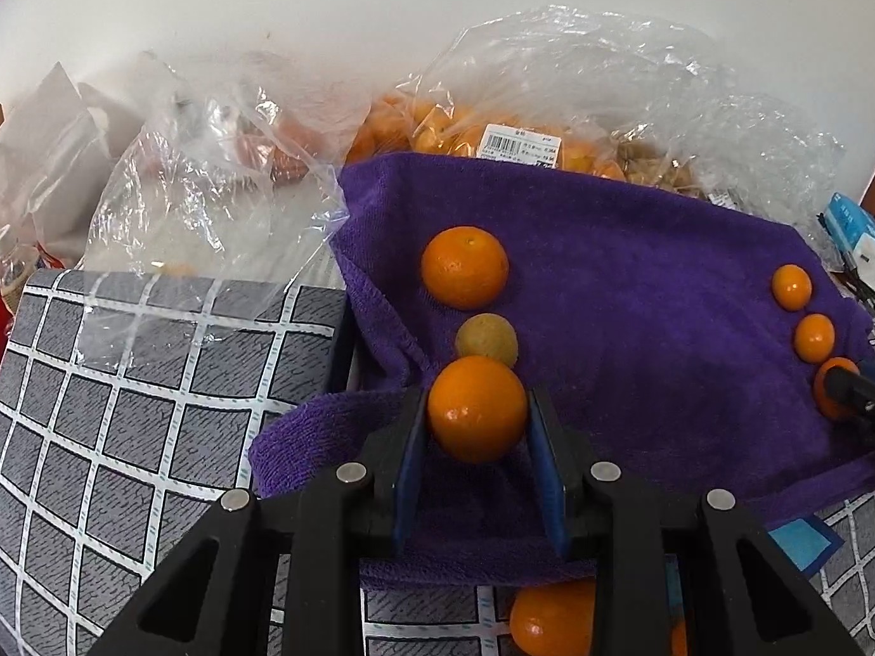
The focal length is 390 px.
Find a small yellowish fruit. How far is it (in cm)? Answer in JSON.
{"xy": [486, 340], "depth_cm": 14.7}
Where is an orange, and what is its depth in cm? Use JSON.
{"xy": [475, 407], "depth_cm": 10.0}
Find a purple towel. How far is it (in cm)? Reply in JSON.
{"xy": [641, 265], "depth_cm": 22.5}
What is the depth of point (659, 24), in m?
0.228
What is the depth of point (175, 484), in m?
0.103
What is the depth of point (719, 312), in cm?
20.6
